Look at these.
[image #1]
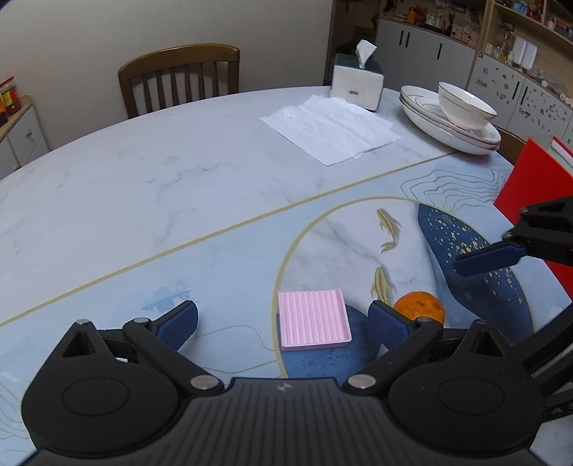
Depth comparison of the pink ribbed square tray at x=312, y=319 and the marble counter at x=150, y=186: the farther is the marble counter.
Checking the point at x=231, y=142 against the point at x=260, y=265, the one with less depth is the point at x=260, y=265.
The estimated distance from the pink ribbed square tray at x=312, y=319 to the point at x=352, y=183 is 161 mm.
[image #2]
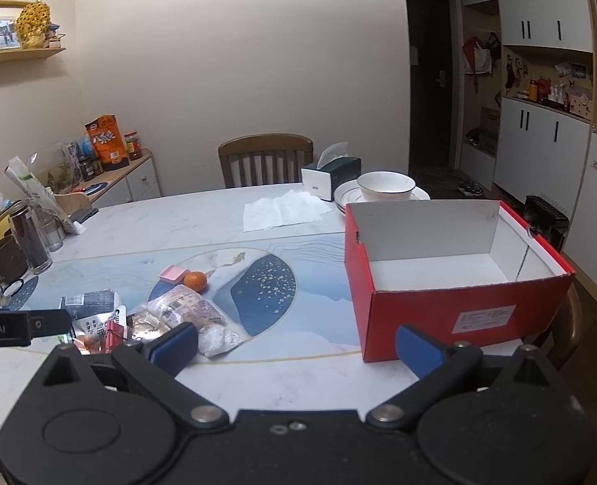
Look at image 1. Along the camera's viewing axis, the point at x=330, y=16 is 919 mm out.
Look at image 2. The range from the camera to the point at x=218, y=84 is 1254 mm.
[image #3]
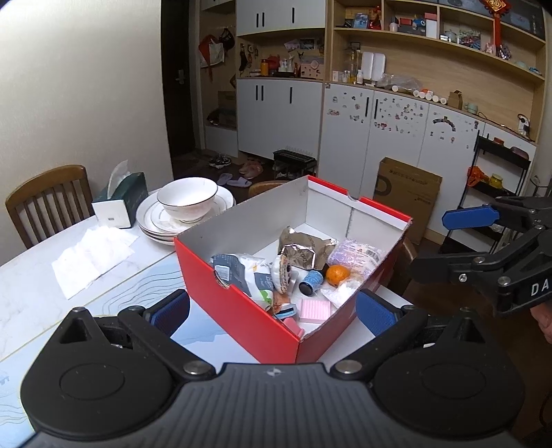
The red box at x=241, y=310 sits 252 mm from the camera.
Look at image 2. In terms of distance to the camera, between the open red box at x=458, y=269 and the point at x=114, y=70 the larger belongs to the point at x=114, y=70.
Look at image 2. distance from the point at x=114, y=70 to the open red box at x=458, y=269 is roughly 1640 mm
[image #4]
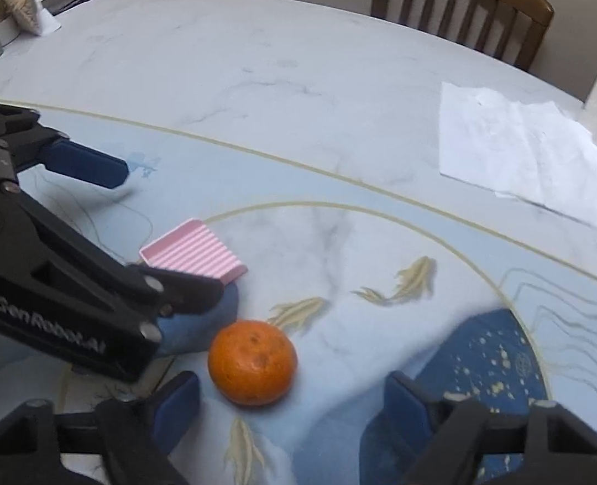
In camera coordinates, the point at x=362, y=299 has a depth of 211 mm.
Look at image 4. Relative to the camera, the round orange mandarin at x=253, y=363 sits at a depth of 156 mm.
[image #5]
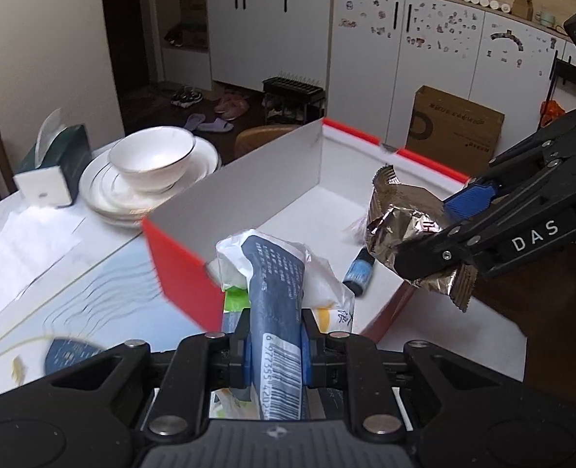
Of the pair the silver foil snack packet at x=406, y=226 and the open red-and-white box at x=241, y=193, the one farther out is the open red-and-white box.
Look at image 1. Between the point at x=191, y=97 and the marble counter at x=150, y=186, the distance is 871 mm.
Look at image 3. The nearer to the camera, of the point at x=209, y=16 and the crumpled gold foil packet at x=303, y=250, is the crumpled gold foil packet at x=303, y=250.
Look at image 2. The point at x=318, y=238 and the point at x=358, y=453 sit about 546 mm from each other.
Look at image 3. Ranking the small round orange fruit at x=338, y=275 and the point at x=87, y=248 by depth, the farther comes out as the point at x=87, y=248.
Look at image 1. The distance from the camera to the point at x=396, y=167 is 300 mm.
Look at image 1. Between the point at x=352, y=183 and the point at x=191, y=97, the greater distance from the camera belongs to the point at x=191, y=97.
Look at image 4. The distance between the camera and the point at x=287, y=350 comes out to 164 mm.
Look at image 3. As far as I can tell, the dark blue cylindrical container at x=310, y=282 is 366 mm from the camera.
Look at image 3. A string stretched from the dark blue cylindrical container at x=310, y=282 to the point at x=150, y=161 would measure 1221 mm.
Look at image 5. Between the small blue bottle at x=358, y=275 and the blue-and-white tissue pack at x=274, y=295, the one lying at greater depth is the small blue bottle.
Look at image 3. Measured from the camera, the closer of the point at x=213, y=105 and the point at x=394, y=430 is the point at x=394, y=430.
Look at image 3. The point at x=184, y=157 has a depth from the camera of 3001 mm.
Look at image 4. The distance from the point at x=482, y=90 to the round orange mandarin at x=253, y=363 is 339 mm.
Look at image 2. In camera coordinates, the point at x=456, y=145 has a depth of 2859 mm.
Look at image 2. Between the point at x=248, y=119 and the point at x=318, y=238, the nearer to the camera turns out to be the point at x=318, y=238.
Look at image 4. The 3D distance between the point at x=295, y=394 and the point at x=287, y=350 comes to 28 mm.
